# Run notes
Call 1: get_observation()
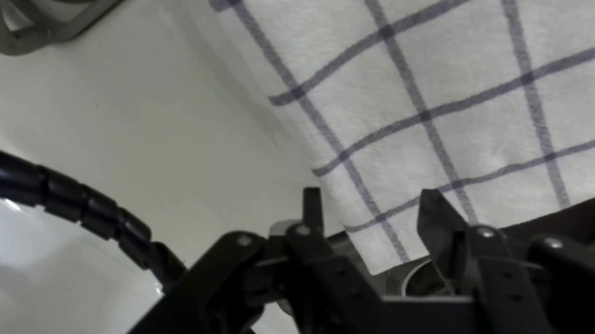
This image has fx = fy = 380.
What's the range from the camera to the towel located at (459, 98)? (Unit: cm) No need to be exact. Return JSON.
{"answer_cm": 15}
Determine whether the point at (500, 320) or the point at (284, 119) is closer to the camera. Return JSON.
{"answer": "point at (500, 320)"}
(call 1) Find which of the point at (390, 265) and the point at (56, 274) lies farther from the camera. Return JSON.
{"answer": "point at (56, 274)"}
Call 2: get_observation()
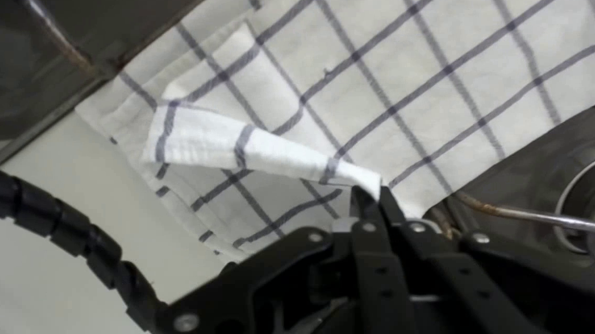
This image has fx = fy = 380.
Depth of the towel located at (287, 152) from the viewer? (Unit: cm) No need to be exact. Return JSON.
{"answer_cm": 17}
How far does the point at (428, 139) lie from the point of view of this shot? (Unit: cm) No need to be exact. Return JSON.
{"answer_cm": 25}
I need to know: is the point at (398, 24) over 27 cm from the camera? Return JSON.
{"answer": false}
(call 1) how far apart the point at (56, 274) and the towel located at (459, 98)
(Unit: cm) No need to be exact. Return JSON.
{"answer_cm": 28}
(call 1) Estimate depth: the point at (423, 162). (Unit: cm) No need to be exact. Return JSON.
{"answer_cm": 17}
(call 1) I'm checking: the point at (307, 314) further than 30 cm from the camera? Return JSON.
{"answer": false}
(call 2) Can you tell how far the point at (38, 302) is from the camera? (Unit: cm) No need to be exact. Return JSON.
{"answer_cm": 26}
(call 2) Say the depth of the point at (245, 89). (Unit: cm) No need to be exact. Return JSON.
{"answer_cm": 21}
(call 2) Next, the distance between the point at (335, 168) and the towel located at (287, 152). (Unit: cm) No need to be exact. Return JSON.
{"answer_cm": 2}
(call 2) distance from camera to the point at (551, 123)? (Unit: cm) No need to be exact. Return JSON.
{"answer_cm": 24}
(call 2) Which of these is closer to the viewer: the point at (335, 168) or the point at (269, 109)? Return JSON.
{"answer": "point at (335, 168)"}
